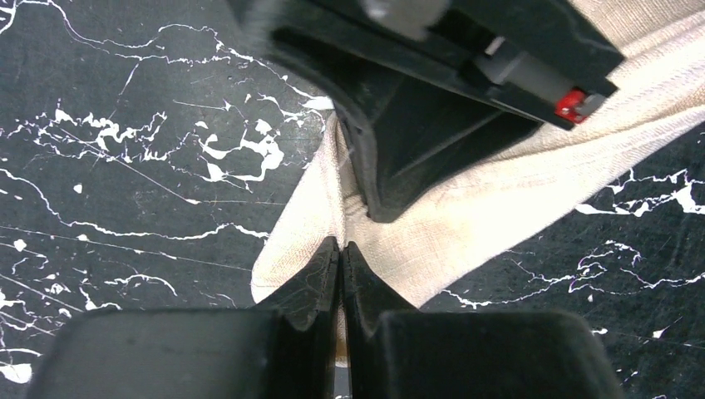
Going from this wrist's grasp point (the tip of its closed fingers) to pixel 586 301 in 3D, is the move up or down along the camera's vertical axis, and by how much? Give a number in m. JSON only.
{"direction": "down", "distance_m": 0.034}

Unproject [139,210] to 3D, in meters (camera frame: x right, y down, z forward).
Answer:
(-0.108, 0.004, 0.187)

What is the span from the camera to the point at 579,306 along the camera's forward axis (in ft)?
0.619

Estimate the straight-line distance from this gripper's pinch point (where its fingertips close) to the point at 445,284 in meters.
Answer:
0.058

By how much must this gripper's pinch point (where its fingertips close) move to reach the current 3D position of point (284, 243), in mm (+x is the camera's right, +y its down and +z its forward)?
(-24, -1, 4)

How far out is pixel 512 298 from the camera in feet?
0.620

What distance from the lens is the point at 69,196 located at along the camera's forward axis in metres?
0.187

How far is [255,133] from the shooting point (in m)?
0.177

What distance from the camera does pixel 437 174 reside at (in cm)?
14.4

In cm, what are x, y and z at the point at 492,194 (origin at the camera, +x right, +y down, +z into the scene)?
(6.3, -0.3, 15.5)

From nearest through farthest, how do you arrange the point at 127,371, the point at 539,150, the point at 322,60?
the point at 127,371 → the point at 322,60 → the point at 539,150

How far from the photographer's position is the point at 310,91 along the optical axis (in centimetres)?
17.2

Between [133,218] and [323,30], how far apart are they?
0.560 ft

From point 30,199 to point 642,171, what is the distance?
1.026 ft

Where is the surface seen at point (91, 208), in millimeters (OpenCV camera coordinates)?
(-134, 3, 188)

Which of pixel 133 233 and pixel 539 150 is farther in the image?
pixel 133 233

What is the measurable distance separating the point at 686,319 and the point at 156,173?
287 millimetres

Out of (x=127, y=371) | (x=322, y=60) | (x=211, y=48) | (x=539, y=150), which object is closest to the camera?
(x=127, y=371)

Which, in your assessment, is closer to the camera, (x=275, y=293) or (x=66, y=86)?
(x=275, y=293)

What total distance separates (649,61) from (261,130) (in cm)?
17.0

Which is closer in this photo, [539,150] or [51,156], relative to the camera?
[539,150]

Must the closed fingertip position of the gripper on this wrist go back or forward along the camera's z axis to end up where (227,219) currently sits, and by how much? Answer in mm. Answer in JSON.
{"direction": "forward", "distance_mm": 37}

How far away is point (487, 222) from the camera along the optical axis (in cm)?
16.0

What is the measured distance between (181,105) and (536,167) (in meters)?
0.166

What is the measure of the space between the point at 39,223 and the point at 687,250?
0.338 metres

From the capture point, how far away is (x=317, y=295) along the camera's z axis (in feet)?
0.285

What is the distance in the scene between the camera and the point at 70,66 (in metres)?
0.174
